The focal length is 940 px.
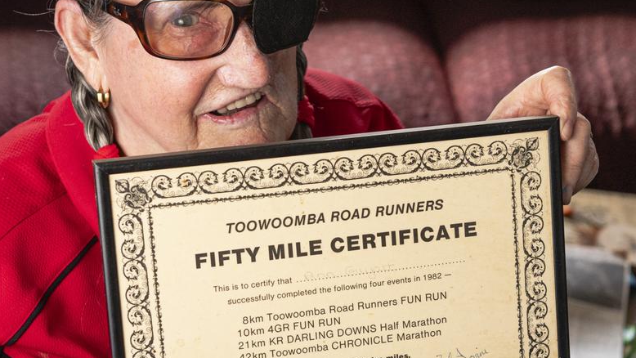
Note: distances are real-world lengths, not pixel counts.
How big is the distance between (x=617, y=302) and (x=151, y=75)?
946 mm

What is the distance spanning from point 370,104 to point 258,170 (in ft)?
1.78

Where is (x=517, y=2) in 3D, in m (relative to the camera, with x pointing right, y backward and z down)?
(0.53, -2.48, -0.47)

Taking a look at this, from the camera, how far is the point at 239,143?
1070mm

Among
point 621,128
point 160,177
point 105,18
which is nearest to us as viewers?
point 160,177

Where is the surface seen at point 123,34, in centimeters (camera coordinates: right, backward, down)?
(-21, -104, -16)

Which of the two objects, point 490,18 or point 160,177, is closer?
point 160,177

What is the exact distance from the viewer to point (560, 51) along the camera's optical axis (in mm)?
2197

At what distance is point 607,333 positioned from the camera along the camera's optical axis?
153cm

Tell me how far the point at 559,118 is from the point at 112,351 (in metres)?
0.48

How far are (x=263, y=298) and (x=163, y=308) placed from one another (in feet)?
0.31

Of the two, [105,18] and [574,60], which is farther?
[574,60]

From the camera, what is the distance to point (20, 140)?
1134 millimetres

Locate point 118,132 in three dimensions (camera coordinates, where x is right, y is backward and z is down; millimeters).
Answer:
(-241, -1157, -57)

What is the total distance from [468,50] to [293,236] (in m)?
1.48

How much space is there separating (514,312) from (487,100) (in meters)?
1.21

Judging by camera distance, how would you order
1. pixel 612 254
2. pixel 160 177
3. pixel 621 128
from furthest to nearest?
pixel 621 128 → pixel 612 254 → pixel 160 177

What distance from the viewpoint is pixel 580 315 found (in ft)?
5.17

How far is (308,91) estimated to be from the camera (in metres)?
1.36

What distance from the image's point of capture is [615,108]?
2.06 metres

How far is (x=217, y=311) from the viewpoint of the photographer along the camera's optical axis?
898 millimetres

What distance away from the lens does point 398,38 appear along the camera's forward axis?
2298mm

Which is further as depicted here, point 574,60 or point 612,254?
point 574,60
